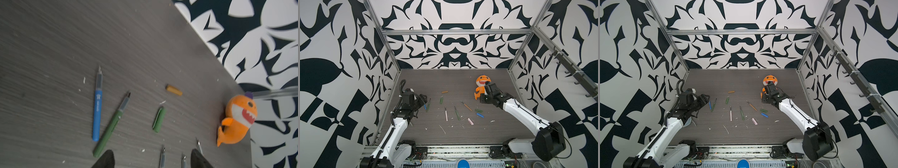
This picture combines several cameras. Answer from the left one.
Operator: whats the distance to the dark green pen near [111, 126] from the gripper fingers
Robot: Around 14.4 centimeters to the dark green pen near [111, 126].
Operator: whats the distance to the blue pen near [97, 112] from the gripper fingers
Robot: Around 14.6 centimeters to the blue pen near [97, 112].
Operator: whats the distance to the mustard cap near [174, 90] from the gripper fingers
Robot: Around 25.3 centimeters to the mustard cap near [174, 90].
